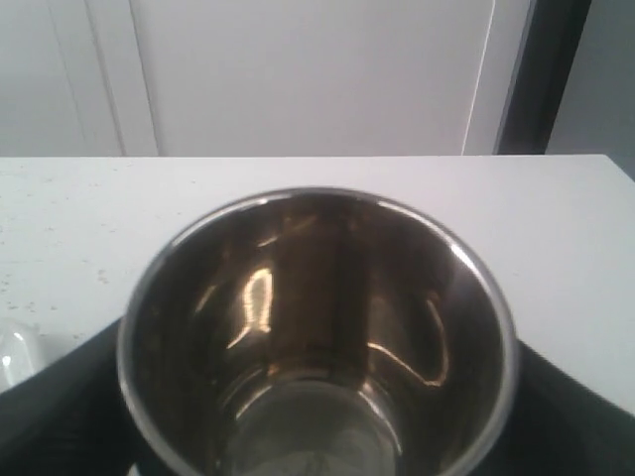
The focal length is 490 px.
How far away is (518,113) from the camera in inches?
32.97

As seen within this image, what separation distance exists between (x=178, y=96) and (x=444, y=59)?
0.462 m

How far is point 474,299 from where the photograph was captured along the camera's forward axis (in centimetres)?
9.6

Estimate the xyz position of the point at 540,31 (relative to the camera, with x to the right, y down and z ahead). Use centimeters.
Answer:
(34.7, -29.0, 76.6)

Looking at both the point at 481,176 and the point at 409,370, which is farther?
the point at 481,176

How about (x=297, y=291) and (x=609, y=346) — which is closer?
(x=297, y=291)

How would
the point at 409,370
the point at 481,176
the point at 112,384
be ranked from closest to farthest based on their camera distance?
the point at 112,384 → the point at 409,370 → the point at 481,176

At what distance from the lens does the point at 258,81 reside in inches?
33.49

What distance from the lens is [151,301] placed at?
9.6 cm

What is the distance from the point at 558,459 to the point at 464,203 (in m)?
0.293

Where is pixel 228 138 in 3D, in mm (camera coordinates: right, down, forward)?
(-162, -148, 906)

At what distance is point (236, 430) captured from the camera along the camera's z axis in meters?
0.134

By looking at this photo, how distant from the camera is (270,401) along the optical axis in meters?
0.139

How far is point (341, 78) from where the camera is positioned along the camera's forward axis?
2.788 feet

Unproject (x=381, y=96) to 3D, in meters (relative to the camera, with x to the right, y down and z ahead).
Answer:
(0.115, -0.215, 0.867)

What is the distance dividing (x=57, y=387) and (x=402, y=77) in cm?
83.9

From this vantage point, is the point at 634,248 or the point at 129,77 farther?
the point at 129,77

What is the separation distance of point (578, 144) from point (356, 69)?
14.53 inches

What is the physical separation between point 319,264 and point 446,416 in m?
0.045

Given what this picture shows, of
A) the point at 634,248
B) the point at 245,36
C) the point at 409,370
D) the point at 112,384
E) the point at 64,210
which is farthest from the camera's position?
the point at 245,36

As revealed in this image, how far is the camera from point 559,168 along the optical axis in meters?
0.391

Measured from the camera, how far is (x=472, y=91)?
0.869 meters

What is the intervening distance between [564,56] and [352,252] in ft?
2.545
